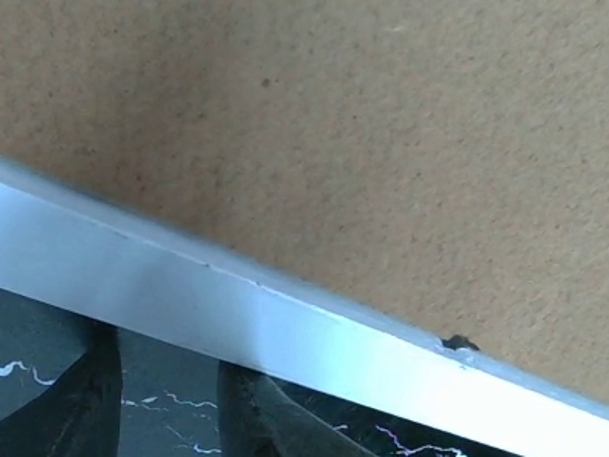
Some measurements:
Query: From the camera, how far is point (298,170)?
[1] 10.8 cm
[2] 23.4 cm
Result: 1
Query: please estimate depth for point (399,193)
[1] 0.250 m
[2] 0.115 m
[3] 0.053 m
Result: 2
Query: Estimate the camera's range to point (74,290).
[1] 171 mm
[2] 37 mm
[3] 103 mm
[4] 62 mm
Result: 3
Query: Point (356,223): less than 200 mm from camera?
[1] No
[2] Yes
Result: 2
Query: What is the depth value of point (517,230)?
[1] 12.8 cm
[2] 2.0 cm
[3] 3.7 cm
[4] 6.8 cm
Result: 1
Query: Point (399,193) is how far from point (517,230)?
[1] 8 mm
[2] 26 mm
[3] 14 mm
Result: 2
